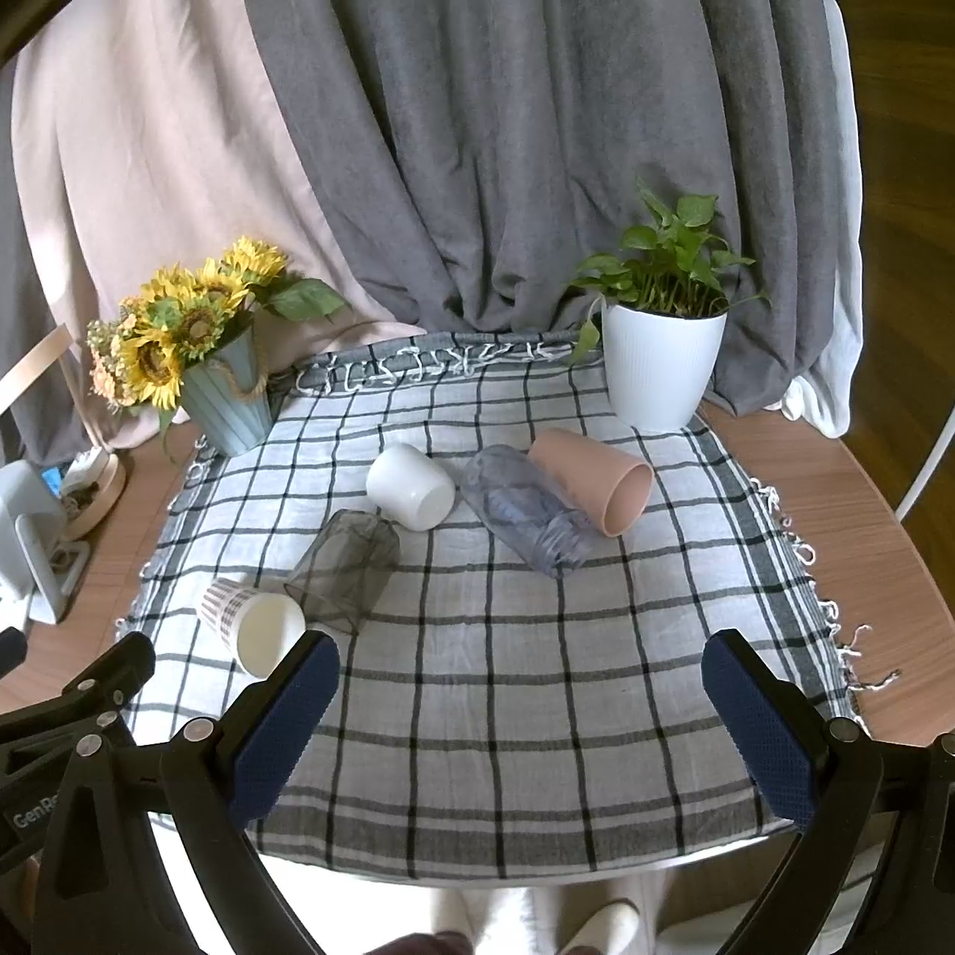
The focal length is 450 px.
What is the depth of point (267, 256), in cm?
42.9
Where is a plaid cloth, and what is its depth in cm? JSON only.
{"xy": [514, 724], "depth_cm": 29.7}
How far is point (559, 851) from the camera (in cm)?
22.9
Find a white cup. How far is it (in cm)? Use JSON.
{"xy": [408, 485], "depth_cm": 39.3}
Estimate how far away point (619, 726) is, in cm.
28.9
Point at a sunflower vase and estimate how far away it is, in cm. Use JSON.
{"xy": [220, 396], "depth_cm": 46.2}
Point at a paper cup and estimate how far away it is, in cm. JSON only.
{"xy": [604, 482], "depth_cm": 36.8}
